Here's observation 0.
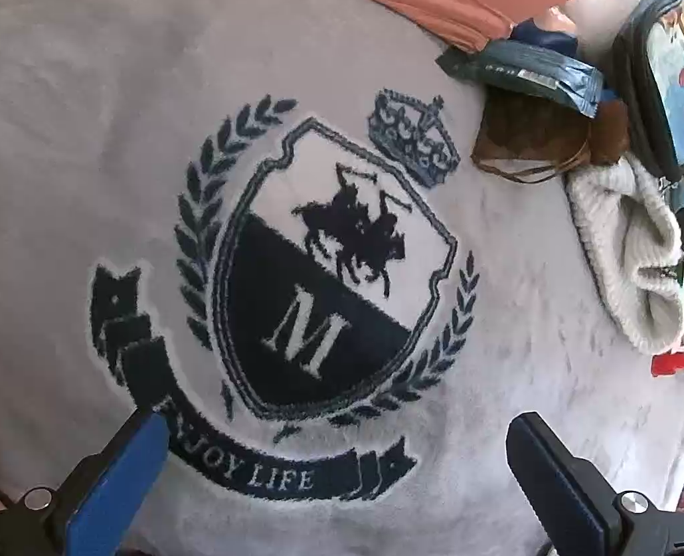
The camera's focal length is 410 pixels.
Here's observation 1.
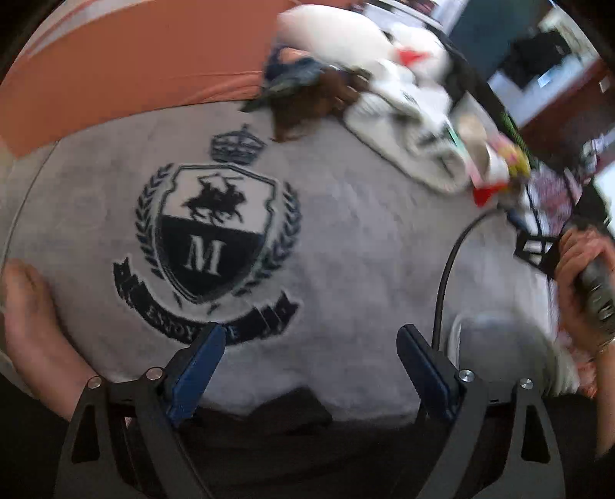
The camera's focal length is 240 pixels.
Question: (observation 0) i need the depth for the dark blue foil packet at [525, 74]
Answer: Approx. 5.5 inches.

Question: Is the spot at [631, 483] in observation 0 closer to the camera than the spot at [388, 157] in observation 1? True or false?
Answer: False.

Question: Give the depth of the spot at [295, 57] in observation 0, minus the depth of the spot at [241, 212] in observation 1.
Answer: -1.3 inches.

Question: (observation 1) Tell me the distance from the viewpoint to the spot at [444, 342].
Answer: Approx. 6.2 inches.

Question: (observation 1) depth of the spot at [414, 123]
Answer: Approx. 7.2 inches.

